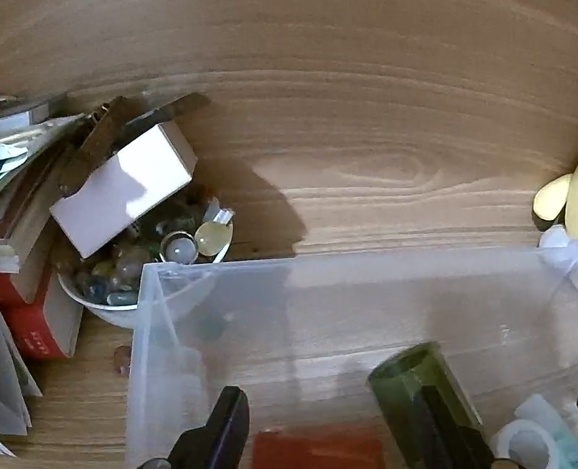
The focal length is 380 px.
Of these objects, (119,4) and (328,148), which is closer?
(119,4)

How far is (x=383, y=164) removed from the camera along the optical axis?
277 millimetres

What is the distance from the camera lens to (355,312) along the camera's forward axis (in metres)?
0.19

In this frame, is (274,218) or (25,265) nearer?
(25,265)

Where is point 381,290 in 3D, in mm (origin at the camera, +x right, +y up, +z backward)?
(46, -27, -185)

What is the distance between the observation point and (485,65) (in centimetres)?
23.3

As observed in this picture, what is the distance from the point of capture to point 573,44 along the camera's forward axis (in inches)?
8.58

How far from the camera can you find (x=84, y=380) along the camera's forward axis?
0.19 m

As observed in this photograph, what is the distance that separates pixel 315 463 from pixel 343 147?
20.4cm

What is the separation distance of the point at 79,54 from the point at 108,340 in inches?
7.07

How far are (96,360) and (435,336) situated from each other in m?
0.21

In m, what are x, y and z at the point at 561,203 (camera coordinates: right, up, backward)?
(0.246, 0.039, -0.286)

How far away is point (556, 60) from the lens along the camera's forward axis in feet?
0.75

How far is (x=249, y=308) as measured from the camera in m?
0.18

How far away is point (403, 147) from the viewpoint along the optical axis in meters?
0.27

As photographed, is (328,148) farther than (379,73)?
Yes

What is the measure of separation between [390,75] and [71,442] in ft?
0.96

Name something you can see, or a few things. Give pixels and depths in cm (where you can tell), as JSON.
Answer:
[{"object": "dark green bottle", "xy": [403, 399]}, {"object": "white box", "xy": [127, 185], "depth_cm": 17.4}, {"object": "clear plastic bin", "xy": [333, 263]}, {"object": "white ring", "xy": [526, 451]}]
